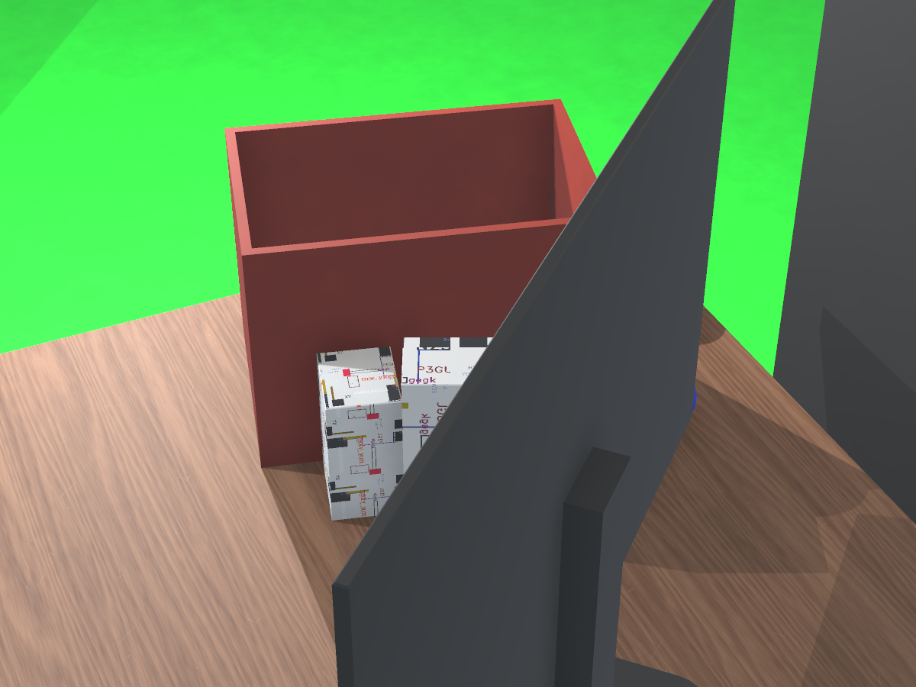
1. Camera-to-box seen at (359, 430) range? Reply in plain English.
The distance from the camera to the box seen at (359, 430) is 1.38 m.
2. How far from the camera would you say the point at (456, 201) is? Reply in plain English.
From the lens, the point at (456, 201) is about 1.58 m away.
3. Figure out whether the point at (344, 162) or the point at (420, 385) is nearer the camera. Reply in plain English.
Between the point at (420, 385) and the point at (344, 162), the one closer to the camera is the point at (420, 385).
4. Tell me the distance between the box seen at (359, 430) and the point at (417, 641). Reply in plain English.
A straight line from the box seen at (359, 430) to the point at (417, 641) would be 0.56 m long.
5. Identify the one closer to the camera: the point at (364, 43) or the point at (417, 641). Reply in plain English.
Comparing how far the point at (364, 43) and the point at (417, 641) are from the camera, the nearer is the point at (417, 641).
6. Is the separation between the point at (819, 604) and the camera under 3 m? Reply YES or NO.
YES
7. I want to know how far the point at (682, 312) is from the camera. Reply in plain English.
From where the picture was taken, the point at (682, 312) is about 1.26 m away.
